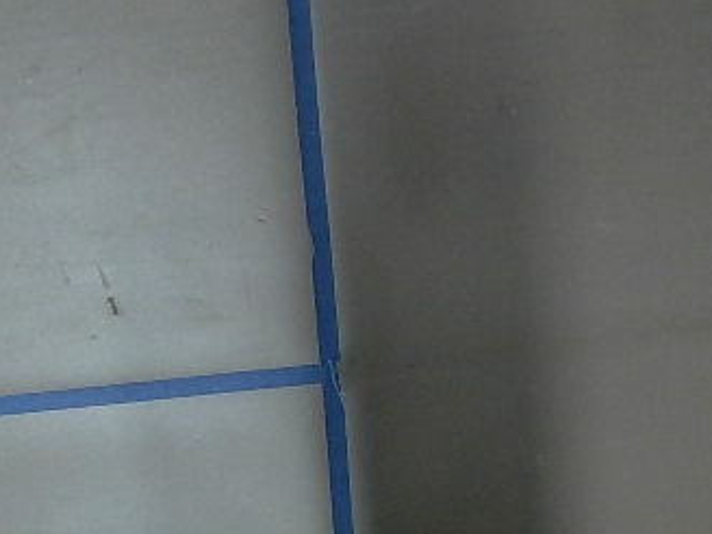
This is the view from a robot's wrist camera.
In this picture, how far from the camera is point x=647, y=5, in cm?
47 centimetres.
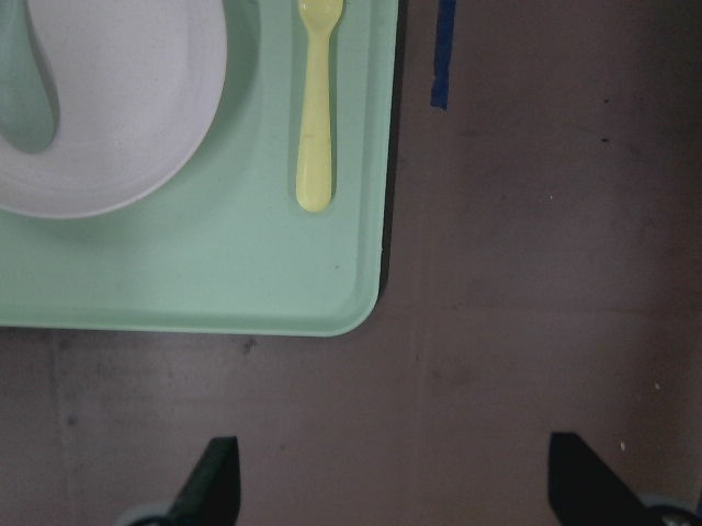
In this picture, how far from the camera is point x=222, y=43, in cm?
28 centimetres.
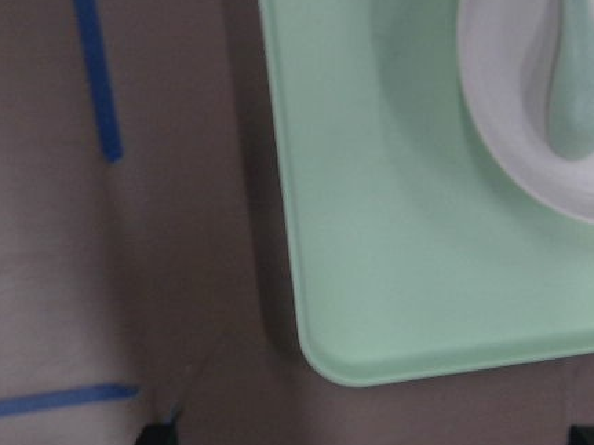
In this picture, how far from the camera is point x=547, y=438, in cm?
38 centimetres.
